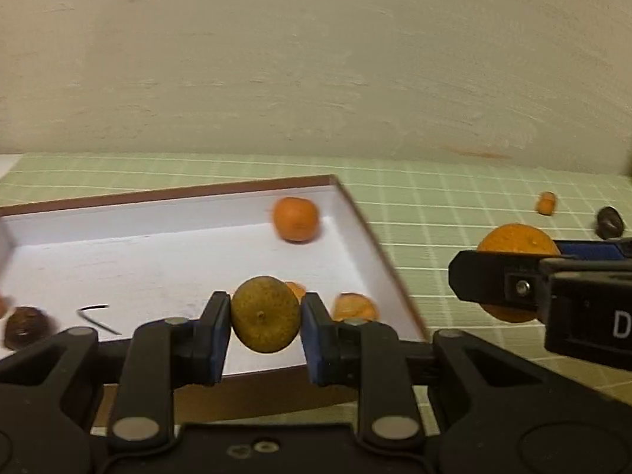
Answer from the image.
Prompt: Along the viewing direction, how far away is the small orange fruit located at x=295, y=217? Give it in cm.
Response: Approx. 37.2 centimetres.

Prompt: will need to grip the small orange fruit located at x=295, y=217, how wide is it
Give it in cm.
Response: Approx. 3.9 centimetres.

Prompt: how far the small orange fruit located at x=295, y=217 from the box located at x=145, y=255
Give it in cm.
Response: Approx. 13.6 centimetres.

